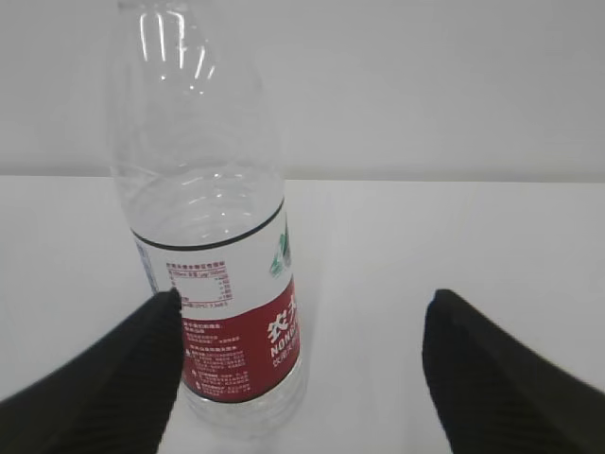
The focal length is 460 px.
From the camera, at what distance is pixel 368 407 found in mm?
247

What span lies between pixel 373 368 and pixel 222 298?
0.128m

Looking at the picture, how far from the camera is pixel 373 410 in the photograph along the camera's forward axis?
246 millimetres

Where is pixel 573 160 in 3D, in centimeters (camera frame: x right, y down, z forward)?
(23.9, -4.4, 41.7)

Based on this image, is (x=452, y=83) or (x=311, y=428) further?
(x=452, y=83)

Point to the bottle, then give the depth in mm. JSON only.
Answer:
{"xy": [213, 237], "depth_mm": 165}

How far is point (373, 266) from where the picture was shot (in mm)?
340

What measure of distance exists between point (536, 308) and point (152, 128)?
0.842 feet

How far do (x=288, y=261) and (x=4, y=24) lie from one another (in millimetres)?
372

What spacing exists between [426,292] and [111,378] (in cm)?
26.6

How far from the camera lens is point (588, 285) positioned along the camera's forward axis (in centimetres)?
31.0

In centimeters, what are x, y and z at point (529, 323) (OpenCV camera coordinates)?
(13.8, 6.9, 28.7)

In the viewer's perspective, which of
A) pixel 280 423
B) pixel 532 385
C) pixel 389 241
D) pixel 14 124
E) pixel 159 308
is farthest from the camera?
pixel 14 124

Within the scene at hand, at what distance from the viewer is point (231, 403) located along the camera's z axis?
211 mm

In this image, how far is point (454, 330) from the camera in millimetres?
97

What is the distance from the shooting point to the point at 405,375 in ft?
0.861

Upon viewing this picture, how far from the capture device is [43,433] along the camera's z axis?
63mm

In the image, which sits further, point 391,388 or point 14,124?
point 14,124
